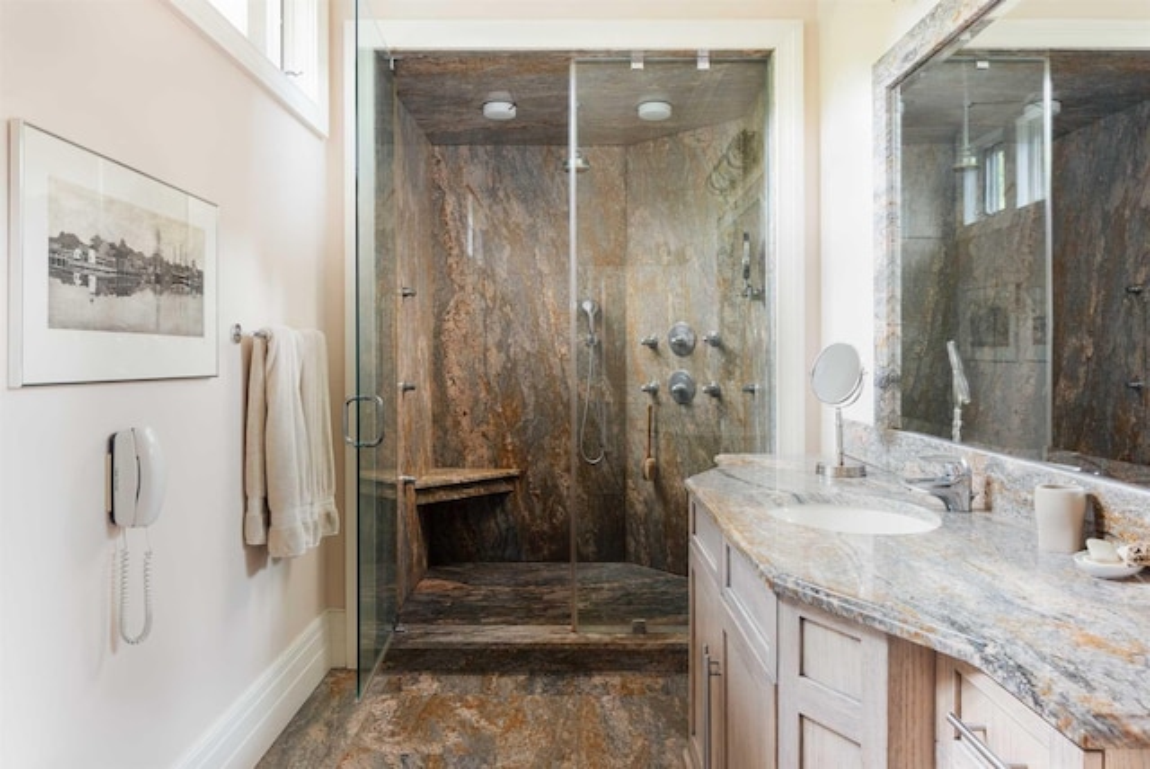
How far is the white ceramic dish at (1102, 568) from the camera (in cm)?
111.9
